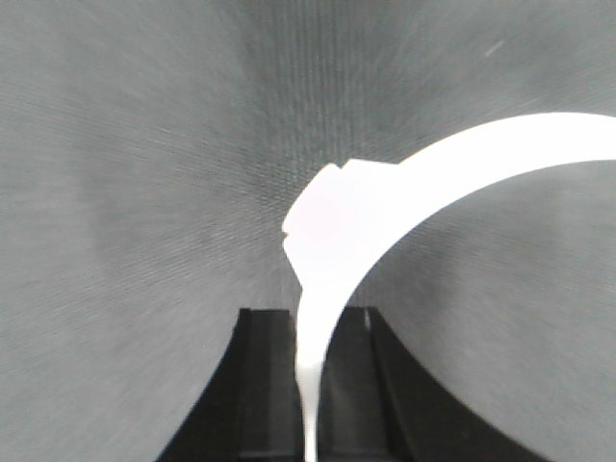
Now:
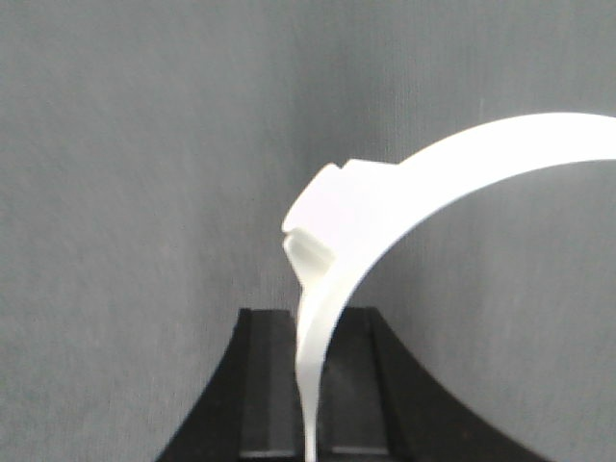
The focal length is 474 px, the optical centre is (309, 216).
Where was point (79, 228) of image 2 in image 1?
out of view
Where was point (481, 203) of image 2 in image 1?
[597, 85]
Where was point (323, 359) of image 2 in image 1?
moved
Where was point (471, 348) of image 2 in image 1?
[553, 327]
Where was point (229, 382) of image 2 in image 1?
on the gripper
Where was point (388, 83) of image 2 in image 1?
out of view
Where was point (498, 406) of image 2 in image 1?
[586, 403]
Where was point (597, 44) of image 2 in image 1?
out of view
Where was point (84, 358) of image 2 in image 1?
out of view
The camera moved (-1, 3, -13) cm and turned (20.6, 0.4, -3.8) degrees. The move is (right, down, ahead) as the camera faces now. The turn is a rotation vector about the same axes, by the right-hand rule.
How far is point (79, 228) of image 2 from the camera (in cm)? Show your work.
Match in image 1: out of view, so can't triangulate
Depth ≈ 27.5 cm
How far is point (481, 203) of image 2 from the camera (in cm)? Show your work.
Match in image 1: (597, 85)
Lens distortion: small
Corrected for the turn = (597, 85) rotated by (-20.6, -0.4, 3.8) degrees = (587, 277)
Parallax in x = 587 − 481 = 106 px
Pixels from centre = 587 − 309 = 278 px
Depth = (focal length × move right − pixels from centre × move ahead) ÷ parallax = (474 × (-1) − 278 × (-13)) ÷ 106 = (-474 − (-3614)) ÷ 106 = 3140 ÷ 106 = 29.6 cm
